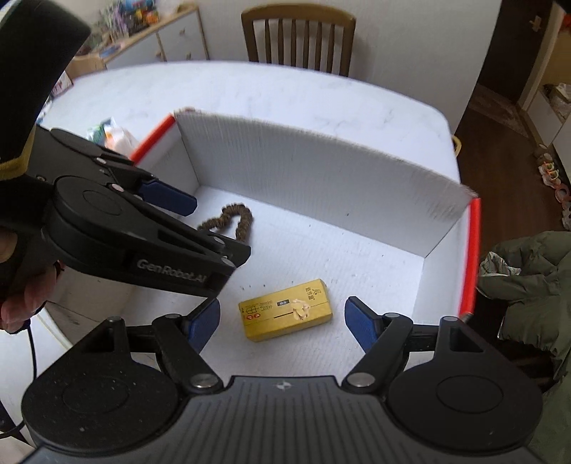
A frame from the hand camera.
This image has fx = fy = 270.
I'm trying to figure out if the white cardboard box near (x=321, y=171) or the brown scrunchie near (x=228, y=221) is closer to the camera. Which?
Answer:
The white cardboard box, by the look of it.
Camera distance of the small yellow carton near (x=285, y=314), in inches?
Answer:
About 8.0 in from the camera.
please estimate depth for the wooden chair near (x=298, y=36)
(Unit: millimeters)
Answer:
Roughly 851 mm from the viewpoint.
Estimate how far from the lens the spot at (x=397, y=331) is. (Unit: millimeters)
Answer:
80 mm, roughly.
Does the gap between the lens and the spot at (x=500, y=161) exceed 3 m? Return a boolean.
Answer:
False
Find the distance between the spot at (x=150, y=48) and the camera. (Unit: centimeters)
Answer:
About 75.0 cm from the camera.
